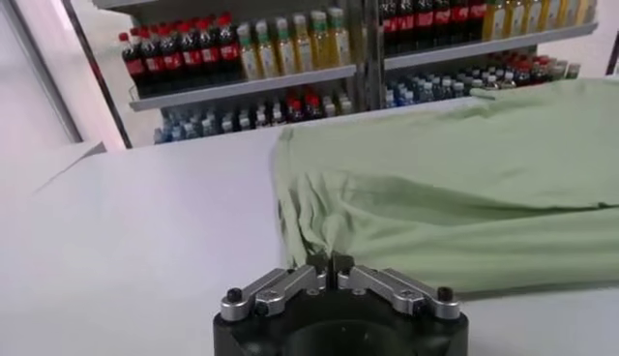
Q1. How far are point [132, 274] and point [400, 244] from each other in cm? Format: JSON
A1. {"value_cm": 21.6}

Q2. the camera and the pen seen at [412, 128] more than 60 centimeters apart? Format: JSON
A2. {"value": null}

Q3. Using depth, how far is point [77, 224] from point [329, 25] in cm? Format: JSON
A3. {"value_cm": 114.9}

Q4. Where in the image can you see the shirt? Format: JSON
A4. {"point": [455, 194]}

